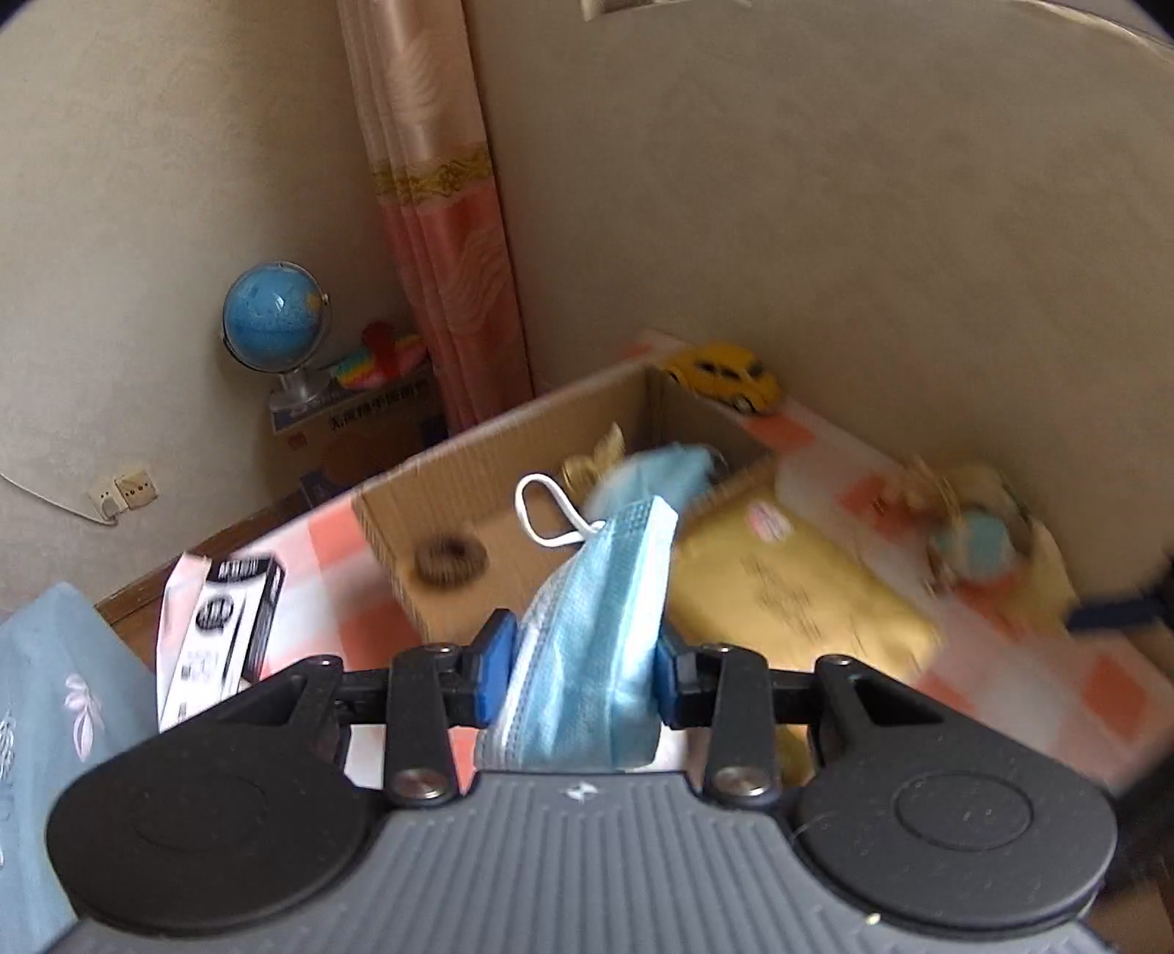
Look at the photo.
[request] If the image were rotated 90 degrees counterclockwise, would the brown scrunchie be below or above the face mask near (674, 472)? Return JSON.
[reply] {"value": "below"}
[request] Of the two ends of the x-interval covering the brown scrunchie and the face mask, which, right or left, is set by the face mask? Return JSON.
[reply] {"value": "right"}
